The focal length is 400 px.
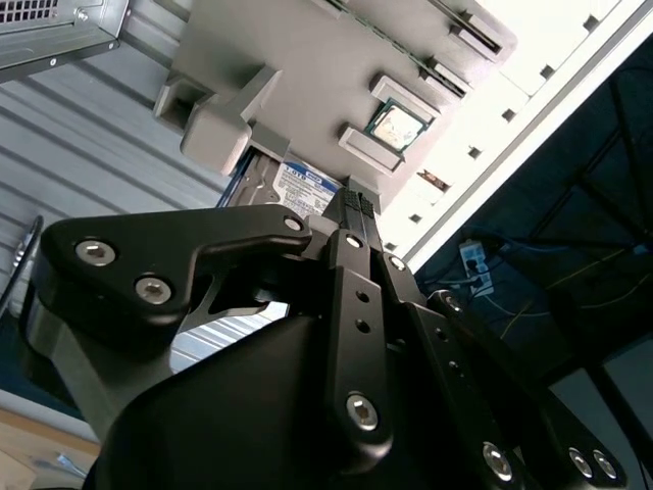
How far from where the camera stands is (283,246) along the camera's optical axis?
0.352ft

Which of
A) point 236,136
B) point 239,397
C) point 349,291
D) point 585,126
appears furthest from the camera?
point 585,126

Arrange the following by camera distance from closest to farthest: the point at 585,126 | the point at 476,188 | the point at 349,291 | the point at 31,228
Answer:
the point at 349,291, the point at 476,188, the point at 31,228, the point at 585,126

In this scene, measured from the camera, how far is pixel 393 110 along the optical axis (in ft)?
1.036

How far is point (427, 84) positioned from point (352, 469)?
306mm

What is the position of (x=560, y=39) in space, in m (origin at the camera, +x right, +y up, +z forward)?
(0.176, 0.152, 0.299)

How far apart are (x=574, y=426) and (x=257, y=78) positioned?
0.268 meters

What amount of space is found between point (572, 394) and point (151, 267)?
1.855 m

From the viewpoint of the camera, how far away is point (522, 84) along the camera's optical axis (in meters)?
0.318

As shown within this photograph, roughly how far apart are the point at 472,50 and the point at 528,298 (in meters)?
1.331

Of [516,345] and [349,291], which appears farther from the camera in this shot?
[516,345]

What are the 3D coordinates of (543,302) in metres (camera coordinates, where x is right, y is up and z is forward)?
(0.780, -0.214, 1.434)

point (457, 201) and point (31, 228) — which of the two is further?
point (31, 228)

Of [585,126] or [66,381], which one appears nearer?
[66,381]

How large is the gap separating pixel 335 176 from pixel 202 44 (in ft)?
0.488

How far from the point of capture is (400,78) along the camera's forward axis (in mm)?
312

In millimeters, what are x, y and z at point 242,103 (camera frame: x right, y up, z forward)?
(-47, 80, 230)

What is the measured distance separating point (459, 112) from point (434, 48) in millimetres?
57

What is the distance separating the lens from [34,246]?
423 mm

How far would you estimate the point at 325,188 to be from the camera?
0.333 m

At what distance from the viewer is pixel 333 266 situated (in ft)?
0.348

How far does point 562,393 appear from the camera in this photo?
157.3 cm

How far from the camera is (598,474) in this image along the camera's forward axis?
0.076 m
